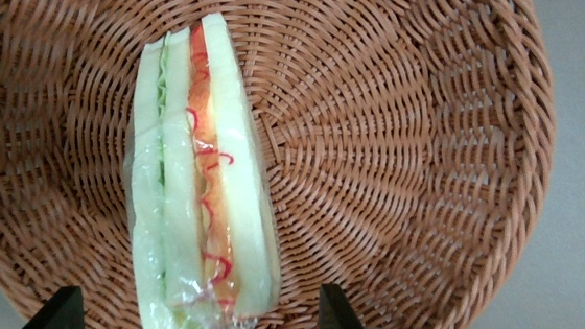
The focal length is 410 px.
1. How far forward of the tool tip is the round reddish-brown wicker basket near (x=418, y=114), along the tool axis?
7.6 cm or so.
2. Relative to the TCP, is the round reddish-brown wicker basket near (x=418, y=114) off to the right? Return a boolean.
true
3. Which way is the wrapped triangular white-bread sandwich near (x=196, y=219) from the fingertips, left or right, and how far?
My estimate is 0.9 cm to the left.
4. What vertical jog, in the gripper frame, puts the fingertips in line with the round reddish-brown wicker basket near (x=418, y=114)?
Move 6.7 cm up.
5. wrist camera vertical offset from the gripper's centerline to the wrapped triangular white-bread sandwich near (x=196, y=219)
Shift 3.3 cm up to line up.
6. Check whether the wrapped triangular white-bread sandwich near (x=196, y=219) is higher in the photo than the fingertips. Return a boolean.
True.
